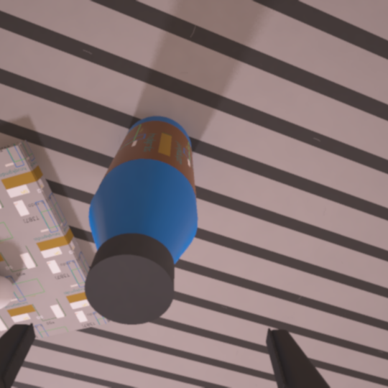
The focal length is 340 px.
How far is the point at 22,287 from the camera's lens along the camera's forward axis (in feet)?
0.947

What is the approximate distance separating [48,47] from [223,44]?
0.377 feet

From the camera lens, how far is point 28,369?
1.146 feet

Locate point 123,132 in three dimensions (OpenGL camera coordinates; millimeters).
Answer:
(-52, 45, -246)

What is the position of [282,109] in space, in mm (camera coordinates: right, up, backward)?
(63, 60, -244)

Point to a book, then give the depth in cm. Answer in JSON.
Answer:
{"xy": [6, 241], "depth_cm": 26.8}

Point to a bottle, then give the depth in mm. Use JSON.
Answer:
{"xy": [142, 222], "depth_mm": 126}

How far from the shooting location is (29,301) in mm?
295

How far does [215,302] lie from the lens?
318mm

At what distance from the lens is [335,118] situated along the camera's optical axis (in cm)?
24.8

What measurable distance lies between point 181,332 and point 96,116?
0.720 ft

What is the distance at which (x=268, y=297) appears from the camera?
31.7 cm

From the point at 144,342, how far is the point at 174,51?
10.61 inches

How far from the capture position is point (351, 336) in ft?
1.122

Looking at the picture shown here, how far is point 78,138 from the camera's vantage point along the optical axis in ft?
0.810

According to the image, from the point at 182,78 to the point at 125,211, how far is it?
0.134 metres
